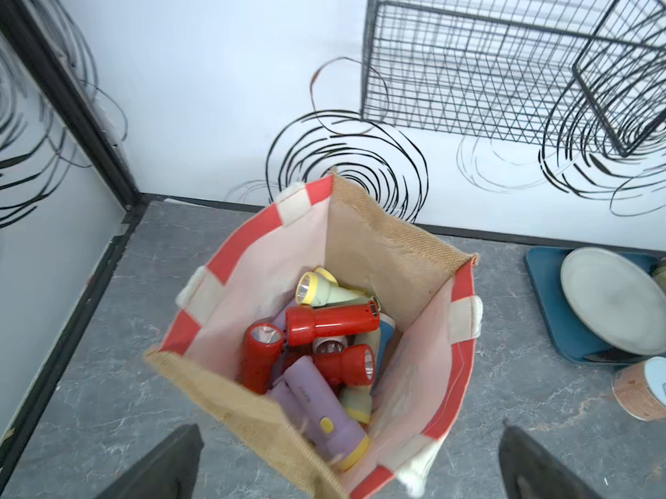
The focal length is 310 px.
Q1. How far must I translate sideways so my jaws align with the red torch seen at <261, 350>? Reply in plain English.
A1. Around 10.4 centimeters to the left.

Q2. How far is the red torch seen at <261, 350> in front of your fingers, counting only the gripper's forward direction? Reply in plain English.
A2. About 22.0 centimeters along the axis.

